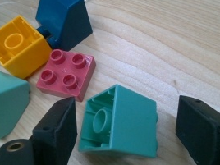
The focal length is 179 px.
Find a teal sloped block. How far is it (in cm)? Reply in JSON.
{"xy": [121, 120], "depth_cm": 8.0}
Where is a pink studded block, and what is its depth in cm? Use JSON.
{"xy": [67, 75], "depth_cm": 11.3}
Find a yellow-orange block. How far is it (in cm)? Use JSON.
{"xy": [16, 47], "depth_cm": 11.5}
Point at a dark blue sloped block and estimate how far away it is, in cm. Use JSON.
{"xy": [63, 20], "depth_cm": 11.8}
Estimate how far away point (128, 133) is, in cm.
8.6
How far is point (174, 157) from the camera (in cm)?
10.0
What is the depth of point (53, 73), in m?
0.114
